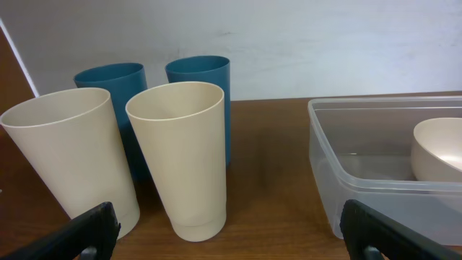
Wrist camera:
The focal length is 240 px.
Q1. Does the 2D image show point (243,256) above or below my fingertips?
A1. In the 2D image, point (243,256) is below the fingertips.

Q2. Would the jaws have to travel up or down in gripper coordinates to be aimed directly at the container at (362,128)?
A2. The gripper should go down.

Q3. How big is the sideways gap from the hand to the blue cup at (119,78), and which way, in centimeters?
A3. That's 13.6 cm left.

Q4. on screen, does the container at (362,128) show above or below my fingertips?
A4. The container at (362,128) appears above the fingertips in the photo.

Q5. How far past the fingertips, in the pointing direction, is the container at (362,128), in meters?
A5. That'd be 0.259 m.

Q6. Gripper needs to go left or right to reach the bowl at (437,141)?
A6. Right.

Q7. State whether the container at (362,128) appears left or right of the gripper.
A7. My answer: right.

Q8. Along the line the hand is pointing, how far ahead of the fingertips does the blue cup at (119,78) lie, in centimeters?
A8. 21.0 cm or so.

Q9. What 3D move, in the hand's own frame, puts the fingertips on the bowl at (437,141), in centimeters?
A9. Move the gripper 30.3 cm right, 9.3 cm down and 22.9 cm forward.

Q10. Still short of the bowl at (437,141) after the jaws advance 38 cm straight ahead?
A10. No

